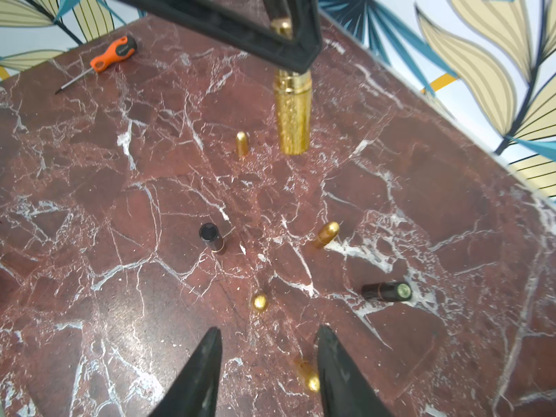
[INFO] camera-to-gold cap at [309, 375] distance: 21.9cm.
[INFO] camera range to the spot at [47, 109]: 36.2cm.
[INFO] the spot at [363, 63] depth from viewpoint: 45.4cm.
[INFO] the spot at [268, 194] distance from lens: 34.8cm.
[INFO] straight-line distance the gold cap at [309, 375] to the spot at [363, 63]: 48.6cm.
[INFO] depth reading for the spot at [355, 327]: 29.9cm.
